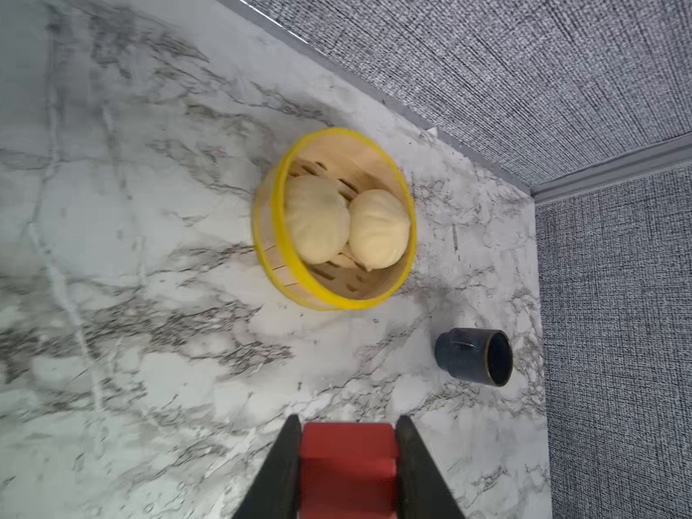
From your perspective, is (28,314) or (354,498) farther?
(28,314)

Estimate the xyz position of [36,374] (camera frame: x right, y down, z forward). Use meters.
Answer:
(-0.202, 0.070, 0.188)

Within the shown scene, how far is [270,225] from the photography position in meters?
0.242

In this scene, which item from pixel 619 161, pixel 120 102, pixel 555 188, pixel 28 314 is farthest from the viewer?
pixel 555 188

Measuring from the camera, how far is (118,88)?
23.6 cm

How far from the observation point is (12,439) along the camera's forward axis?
17.8 centimetres

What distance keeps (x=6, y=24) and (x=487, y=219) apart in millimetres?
595

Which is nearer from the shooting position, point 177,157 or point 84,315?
point 84,315

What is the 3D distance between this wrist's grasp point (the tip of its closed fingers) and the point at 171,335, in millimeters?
198

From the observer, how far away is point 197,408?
0.236 m

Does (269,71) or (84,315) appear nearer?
(84,315)

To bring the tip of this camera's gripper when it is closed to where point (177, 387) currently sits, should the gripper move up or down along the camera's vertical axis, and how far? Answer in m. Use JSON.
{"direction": "down", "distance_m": 0.043}

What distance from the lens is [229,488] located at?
24.1 cm

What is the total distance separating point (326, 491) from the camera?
0.259 ft

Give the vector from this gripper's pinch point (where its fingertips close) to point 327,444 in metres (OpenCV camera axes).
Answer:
(-0.005, -0.004, -0.013)

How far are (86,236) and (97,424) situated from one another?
0.125 meters

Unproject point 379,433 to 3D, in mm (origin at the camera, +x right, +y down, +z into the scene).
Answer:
(10, 48, 84)

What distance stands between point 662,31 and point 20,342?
0.681 metres

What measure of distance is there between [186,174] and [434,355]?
36.0cm

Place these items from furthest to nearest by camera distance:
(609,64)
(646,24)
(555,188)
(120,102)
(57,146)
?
(555,188) → (609,64) → (646,24) → (120,102) → (57,146)

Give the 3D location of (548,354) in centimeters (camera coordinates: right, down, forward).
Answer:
(45.2, 19.7, 64.0)

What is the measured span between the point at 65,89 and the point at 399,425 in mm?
306

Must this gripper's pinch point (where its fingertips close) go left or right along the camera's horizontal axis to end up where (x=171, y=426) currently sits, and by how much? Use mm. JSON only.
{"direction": "left", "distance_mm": 136}

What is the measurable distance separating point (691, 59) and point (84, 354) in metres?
0.721

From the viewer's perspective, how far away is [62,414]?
0.628 ft

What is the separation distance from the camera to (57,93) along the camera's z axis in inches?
8.44

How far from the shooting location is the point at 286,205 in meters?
0.242
